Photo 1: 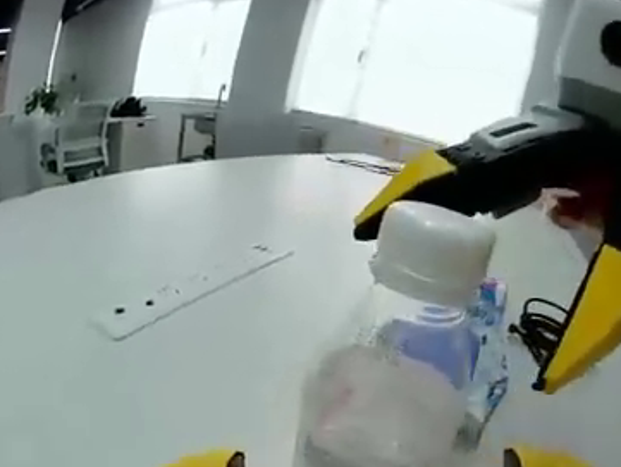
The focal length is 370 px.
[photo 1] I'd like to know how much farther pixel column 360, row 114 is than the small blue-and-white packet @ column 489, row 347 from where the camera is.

Around 232.1 centimetres.

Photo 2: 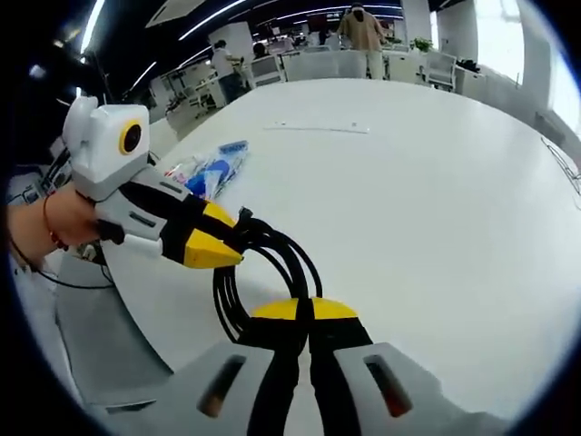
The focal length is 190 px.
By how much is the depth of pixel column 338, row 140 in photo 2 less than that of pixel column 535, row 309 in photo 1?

6.5 centimetres.

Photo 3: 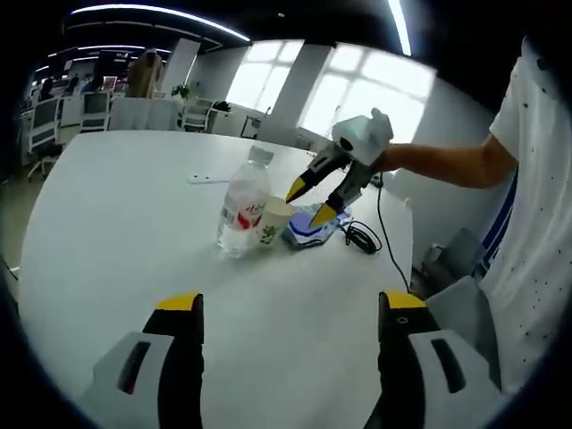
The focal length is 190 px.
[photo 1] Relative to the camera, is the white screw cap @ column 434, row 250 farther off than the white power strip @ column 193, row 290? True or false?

False.

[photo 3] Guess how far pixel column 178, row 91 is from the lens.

Around 238.0 centimetres.

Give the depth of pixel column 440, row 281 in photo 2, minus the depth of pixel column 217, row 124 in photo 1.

-142.6 centimetres.

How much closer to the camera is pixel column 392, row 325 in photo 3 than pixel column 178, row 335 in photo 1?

23.2 centimetres.

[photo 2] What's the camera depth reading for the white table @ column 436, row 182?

Around 27.0 centimetres.

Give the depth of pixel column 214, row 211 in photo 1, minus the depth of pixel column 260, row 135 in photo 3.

-106.3 centimetres.

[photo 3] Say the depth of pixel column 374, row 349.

Around 21.7 centimetres.

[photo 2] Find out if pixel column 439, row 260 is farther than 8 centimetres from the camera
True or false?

True.

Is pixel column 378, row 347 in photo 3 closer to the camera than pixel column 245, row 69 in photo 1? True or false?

True.

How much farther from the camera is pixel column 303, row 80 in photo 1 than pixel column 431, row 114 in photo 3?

115.4 centimetres.

